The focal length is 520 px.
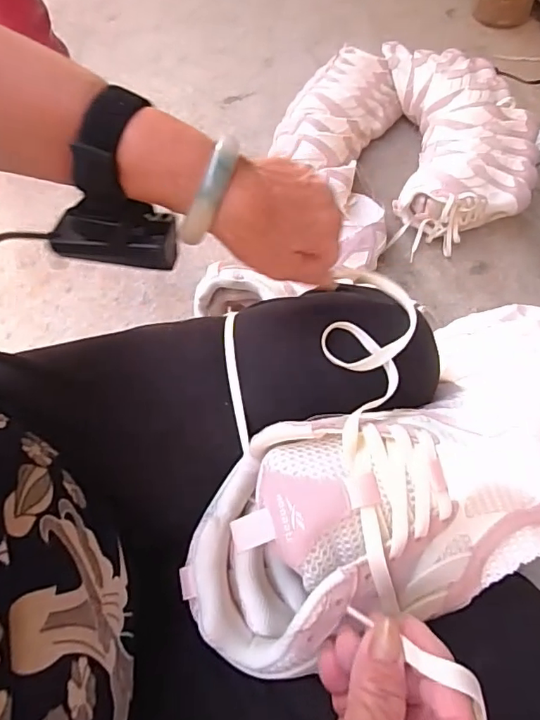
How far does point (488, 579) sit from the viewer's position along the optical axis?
29.6 centimetres

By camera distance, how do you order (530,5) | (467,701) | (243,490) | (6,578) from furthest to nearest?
(530,5) → (243,490) → (6,578) → (467,701)

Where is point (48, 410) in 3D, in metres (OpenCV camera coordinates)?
(-0.128, 0.027, 0.327)

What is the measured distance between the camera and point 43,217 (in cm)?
105.7

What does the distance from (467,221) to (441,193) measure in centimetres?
8.1

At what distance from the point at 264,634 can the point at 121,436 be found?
5.25 inches

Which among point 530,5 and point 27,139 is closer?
point 27,139

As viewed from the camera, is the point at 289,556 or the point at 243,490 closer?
the point at 289,556

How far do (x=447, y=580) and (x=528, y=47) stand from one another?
130.8 centimetres

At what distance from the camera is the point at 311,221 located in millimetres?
291

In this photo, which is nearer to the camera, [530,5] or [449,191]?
[449,191]

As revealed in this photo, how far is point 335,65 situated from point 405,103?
0.523ft

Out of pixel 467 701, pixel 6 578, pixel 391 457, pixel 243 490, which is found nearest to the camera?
pixel 467 701

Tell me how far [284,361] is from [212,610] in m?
0.136

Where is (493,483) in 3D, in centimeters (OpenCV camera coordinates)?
(11.5, 6.1, 26.3)

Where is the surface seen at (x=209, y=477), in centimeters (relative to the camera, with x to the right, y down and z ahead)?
(-3.4, 6.7, 32.4)

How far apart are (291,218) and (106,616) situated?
221mm

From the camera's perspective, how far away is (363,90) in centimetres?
93.2

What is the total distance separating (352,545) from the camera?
0.272m

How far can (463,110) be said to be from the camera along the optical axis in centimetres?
85.6

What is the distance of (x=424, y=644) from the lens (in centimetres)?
23.2

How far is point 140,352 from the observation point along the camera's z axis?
36.4cm

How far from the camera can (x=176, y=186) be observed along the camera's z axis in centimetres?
26.8
